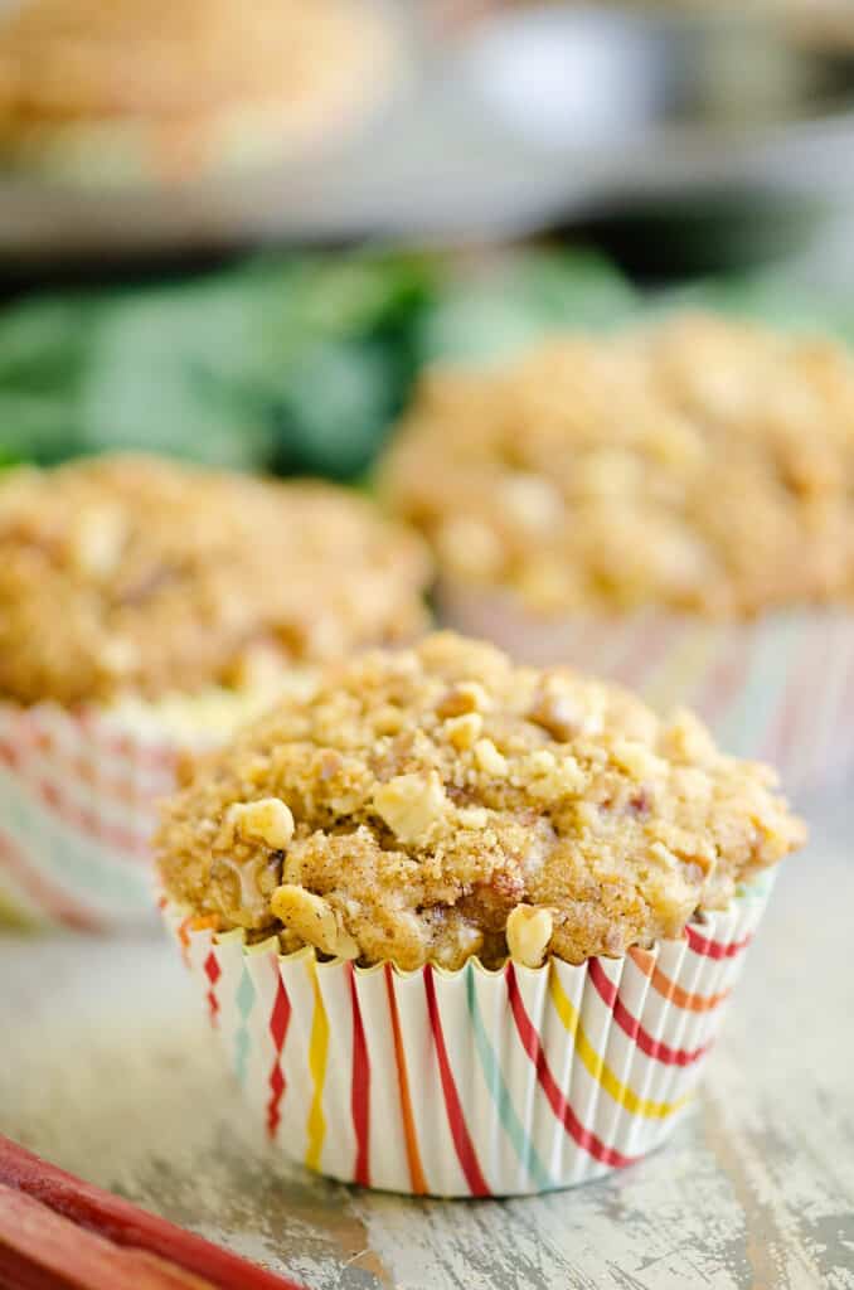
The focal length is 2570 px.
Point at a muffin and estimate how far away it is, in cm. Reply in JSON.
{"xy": [466, 917], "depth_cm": 29.4}
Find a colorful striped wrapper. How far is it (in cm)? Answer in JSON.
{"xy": [467, 1053], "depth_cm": 29.9}
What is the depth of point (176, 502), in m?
0.399
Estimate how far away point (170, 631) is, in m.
0.376
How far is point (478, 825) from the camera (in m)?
0.297
